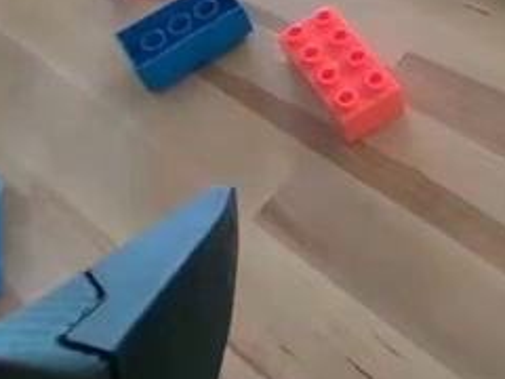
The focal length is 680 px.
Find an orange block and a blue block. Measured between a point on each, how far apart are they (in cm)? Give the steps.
Orange block: pixel (350, 81), depth: about 31.7 cm
Blue block: pixel (196, 28), depth: about 36.3 cm
Difference across the image: about 8.5 cm
Depth difference = 36.3 - 31.7 = 4.6 cm
Distance = sqrt(difference across the image^2 + depth difference^2) = sqrt(8.5^2 + 4.6^2) = 9.7 cm
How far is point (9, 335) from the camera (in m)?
0.061
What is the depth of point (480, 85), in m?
0.327
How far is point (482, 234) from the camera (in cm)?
28.4
